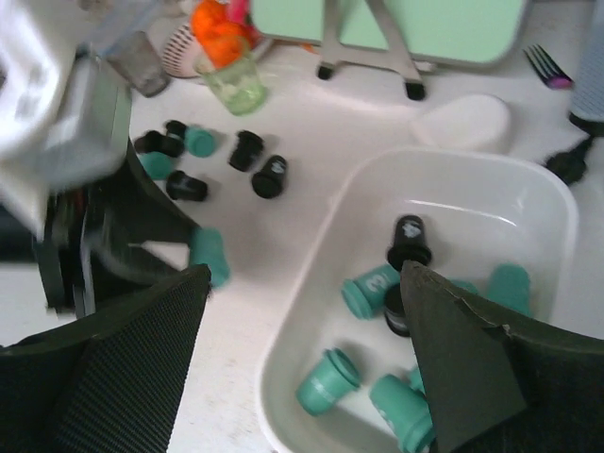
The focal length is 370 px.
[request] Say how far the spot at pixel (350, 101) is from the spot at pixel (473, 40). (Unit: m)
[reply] approx. 0.150 m
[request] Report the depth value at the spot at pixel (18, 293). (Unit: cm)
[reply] approx. 46.1 cm
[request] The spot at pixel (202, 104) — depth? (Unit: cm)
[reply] approx. 55.0 cm
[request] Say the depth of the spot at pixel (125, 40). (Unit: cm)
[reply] approx. 57.2 cm
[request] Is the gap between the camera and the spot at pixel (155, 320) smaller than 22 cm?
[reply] yes
